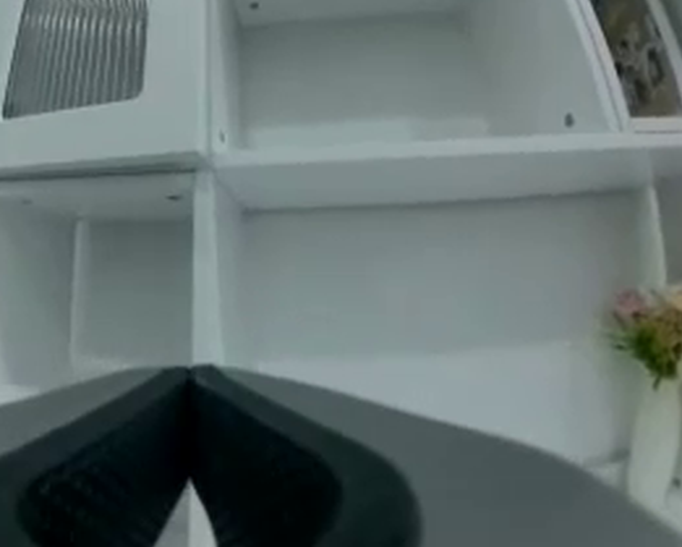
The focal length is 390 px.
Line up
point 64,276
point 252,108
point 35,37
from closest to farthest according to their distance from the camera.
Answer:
point 35,37 → point 64,276 → point 252,108

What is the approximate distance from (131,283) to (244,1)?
47.3 cm

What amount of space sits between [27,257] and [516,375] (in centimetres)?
70.1

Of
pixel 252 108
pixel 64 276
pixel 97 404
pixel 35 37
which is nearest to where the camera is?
pixel 97 404

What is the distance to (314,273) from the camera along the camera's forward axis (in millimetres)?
584

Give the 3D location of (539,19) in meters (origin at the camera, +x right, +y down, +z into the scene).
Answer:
(0.262, -0.280, 0.430)

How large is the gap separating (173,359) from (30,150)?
0.363 m

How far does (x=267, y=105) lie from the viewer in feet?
1.883

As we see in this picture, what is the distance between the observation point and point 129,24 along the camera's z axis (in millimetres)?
298

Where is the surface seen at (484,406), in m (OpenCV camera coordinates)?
(0.213, 0.194, 0.614)

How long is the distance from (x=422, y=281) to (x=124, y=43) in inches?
19.54

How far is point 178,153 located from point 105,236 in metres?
0.323

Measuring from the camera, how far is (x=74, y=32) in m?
0.293

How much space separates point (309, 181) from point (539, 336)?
0.432 metres

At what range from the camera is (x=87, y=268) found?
20.72 inches

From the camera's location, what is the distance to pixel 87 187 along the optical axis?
0.325 m

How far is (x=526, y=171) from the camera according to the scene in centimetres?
45.1

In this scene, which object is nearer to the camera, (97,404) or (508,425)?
(97,404)

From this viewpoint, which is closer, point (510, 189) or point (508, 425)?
point (510, 189)

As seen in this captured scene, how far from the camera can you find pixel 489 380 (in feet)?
2.015

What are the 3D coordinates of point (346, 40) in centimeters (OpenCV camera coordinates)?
(3.0, -37.0, 59.0)

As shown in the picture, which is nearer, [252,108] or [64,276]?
[64,276]

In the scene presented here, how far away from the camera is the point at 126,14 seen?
0.298 metres
